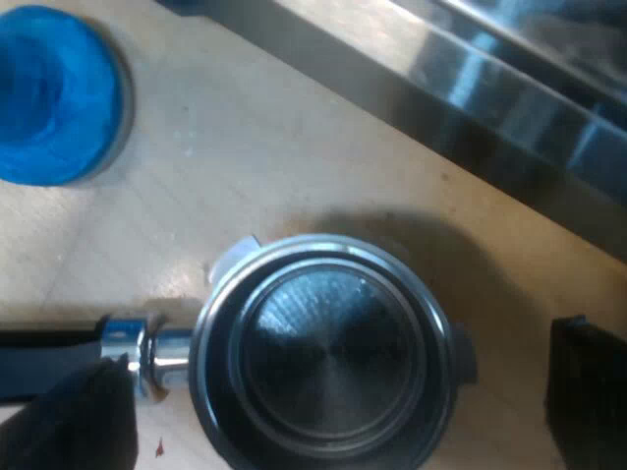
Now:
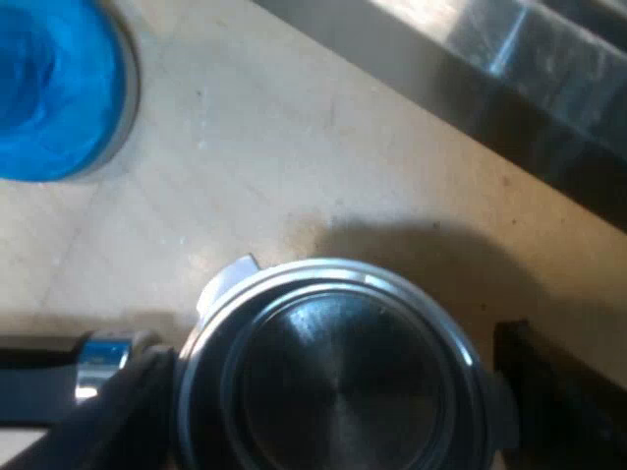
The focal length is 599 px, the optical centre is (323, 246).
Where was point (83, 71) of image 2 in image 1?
[87, 90]
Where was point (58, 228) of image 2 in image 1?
[62, 228]
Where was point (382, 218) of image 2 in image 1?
[345, 211]
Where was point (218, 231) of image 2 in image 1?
[204, 226]
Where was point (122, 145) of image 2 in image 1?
[119, 154]
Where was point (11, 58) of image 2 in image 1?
[28, 79]
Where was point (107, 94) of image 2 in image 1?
[108, 110]
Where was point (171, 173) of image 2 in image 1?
[162, 177]
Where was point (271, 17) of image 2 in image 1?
[247, 43]
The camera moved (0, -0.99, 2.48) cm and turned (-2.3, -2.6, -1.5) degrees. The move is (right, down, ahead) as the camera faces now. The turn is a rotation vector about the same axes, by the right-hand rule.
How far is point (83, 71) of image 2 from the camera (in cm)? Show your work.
Match in image 1: (87, 90)
Lens distortion: small
Corrected for the turn = (87, 90) rotated by (2.3, 2.6, 1.5) degrees = (120, 61)
Parallax in x = 120 - 83 = 37 px
Pixels from centre = 120 - 323 = -203 px
Depth = (focal length · move right - pixels from centre · move ahead) / parallax = (599 · 0 - (-203) · 2.48) / 37 = (0 - (-503.44)) / 37 = 503.44 / 37 = 13.6 cm
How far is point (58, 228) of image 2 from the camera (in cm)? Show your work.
Match in image 1: (62, 228)
Lens distortion: small
Corrected for the turn = (62, 228) rotated by (2.3, 2.6, 1.5) degrees = (94, 198)
Parallax in x = 94 - 58 = 36 px
Pixels from centre = 94 - 323 = -229 px
Depth = (focal length · move right - pixels from centre · move ahead) / parallax = (599 · 0 - (-229) · 2.48) / 36 = (0 - (-567.92)) / 36 = 567.92 / 36 = 15.8 cm
